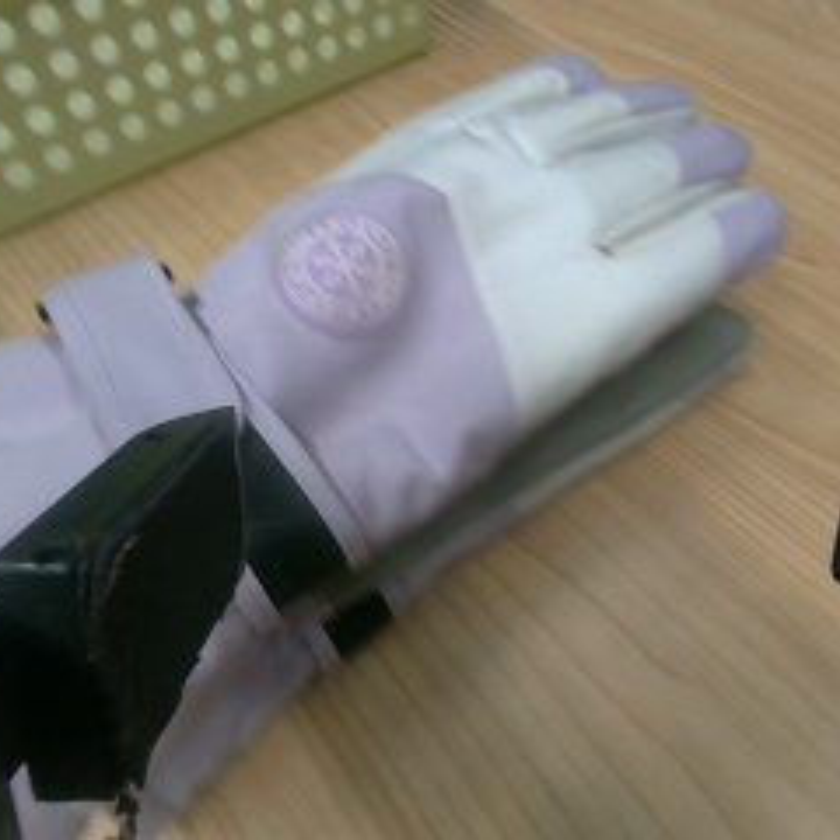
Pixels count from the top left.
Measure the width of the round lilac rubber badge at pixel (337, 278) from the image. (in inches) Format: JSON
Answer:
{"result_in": 1.0}
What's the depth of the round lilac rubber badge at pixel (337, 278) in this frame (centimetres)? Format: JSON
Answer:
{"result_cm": 16.4}
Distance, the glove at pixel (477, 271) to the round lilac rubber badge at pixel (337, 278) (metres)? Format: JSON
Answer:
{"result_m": 0.034}
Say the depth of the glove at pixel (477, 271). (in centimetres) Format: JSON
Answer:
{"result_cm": 17.8}
